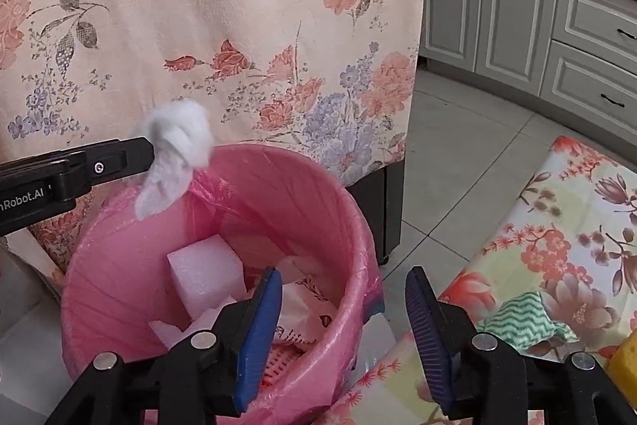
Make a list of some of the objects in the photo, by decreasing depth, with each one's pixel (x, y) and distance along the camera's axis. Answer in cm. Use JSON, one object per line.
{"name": "white foam block", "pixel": [204, 272], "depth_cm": 30.5}
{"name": "white foam block", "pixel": [170, 335], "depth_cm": 27.0}
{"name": "green striped cloth", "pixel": [522, 321], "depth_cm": 19.3}

